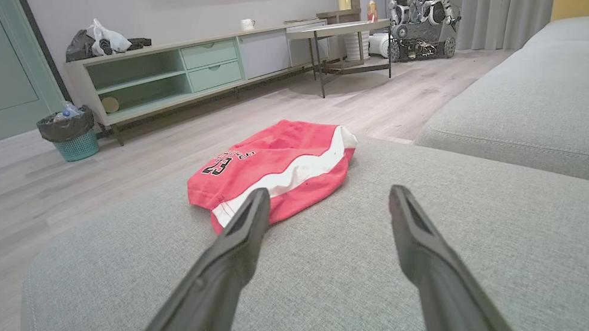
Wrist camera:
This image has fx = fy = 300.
[request] Depth to the side table at 340,32, please.
Options: 200 centimetres | 584 centimetres | 342 centimetres | 997 centimetres
[reply] 200 centimetres
[request] Is the garment at 276,164 at less than 90 centimetres from the camera?
Options: Yes | No
[reply] Yes
[request] Which of the spot at 67,52 and the TV cabinet at 181,70 is at the front, depth-wise?
Options: the TV cabinet at 181,70 | the spot at 67,52
[reply] the spot at 67,52
